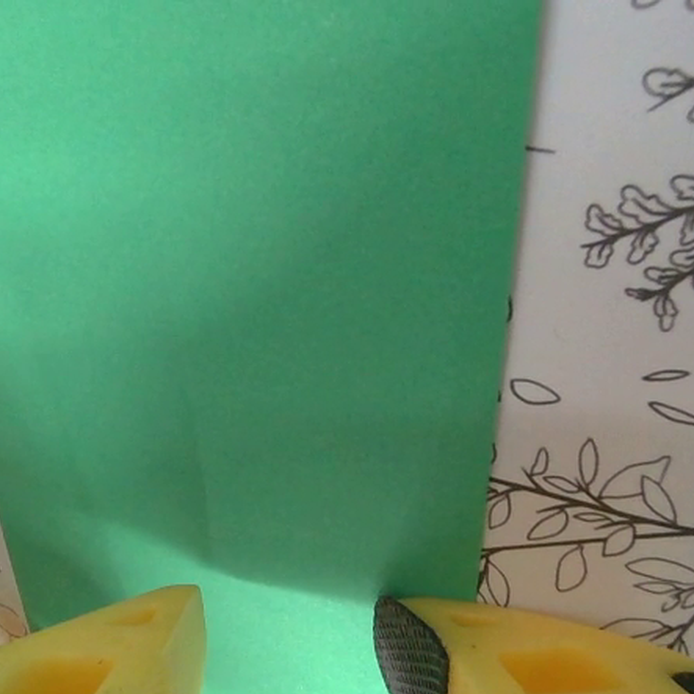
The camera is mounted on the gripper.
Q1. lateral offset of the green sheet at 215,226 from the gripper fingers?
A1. 1.2 cm to the left, roughly.

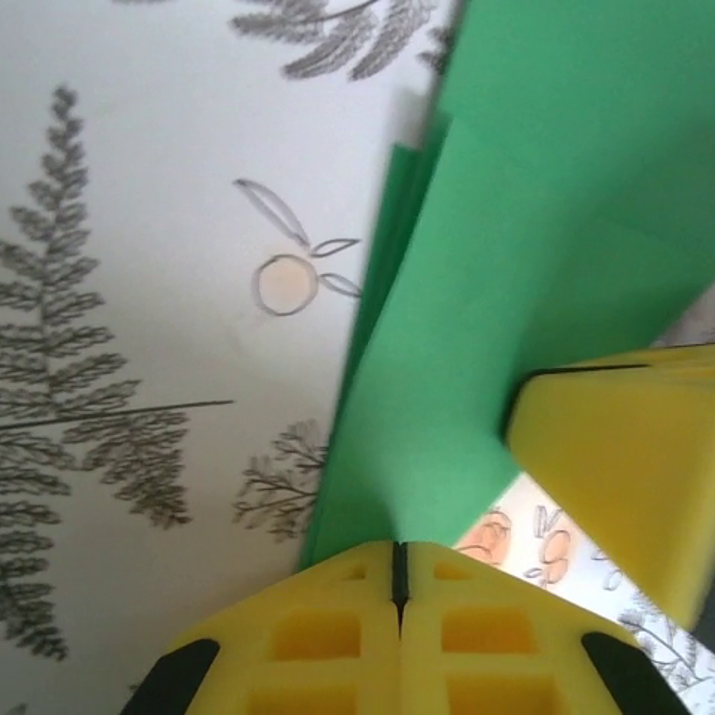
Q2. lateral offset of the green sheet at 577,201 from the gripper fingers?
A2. 3.2 cm to the right, roughly.

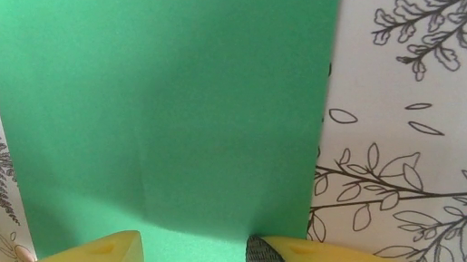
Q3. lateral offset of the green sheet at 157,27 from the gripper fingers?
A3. 1.1 cm to the left, roughly.

